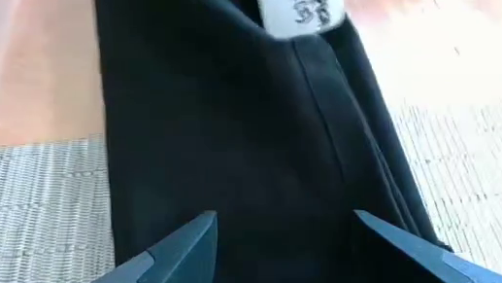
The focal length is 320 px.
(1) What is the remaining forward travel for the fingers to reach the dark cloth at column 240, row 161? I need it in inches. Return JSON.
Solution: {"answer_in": 1.1}
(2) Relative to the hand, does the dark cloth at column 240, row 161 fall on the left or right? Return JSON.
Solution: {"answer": "left"}
